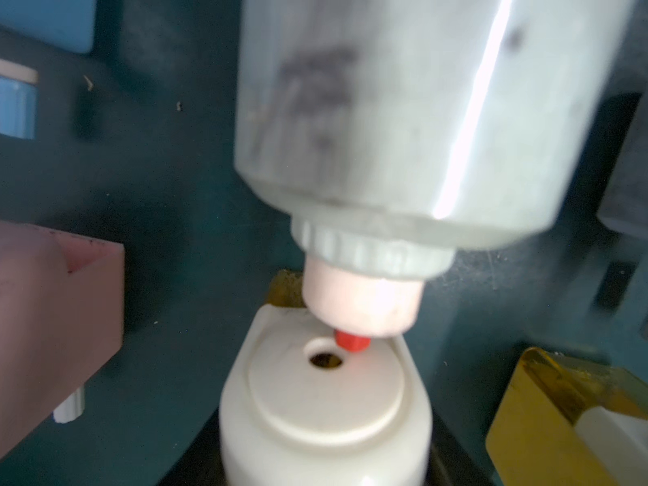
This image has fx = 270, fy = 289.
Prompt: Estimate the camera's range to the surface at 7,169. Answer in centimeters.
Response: 12.1 cm

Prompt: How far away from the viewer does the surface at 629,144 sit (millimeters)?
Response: 98 mm

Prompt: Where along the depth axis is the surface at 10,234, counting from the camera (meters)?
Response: 0.084 m

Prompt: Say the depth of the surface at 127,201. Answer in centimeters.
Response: 12.2 cm

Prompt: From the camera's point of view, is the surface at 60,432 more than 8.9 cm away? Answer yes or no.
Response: yes

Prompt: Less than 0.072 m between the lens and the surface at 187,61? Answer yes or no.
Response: no

